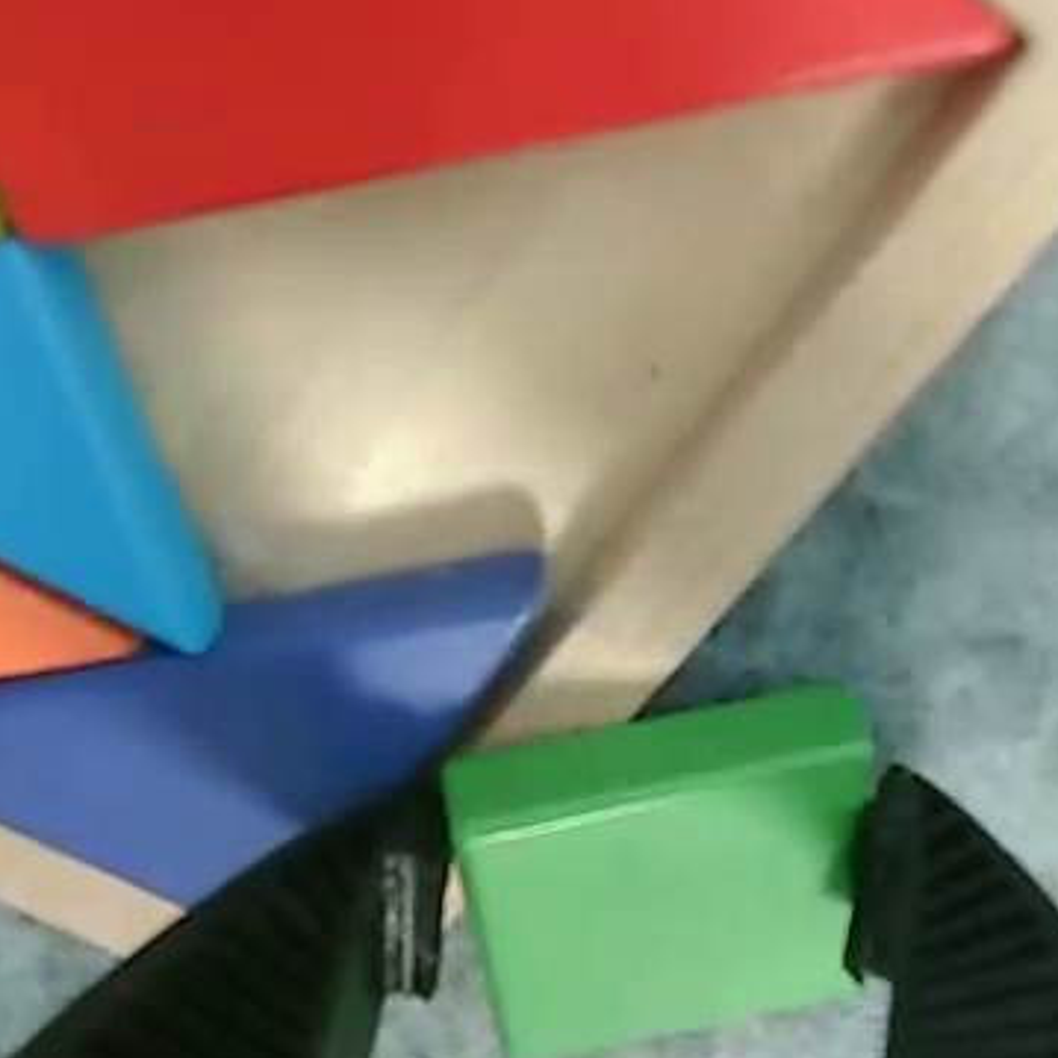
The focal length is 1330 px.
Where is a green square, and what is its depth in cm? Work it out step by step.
Position in the image: (664, 838)
Edge pixels: (472, 917), (855, 834)
Apparent size = √((855 − 472)² + (917 − 834)²) = 392 px
Physical size ≈ 3.2 cm
Depth = focal length × physical size ÷ apparent size = 1330 × 3.2 ÷ 392 = 10.9 cm
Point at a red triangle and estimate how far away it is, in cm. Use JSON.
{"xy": [366, 27], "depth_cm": 8.0}
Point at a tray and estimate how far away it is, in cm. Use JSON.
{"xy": [909, 352], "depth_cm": 9.3}
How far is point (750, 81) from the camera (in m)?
0.081
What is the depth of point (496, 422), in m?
0.102
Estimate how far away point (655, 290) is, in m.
0.095
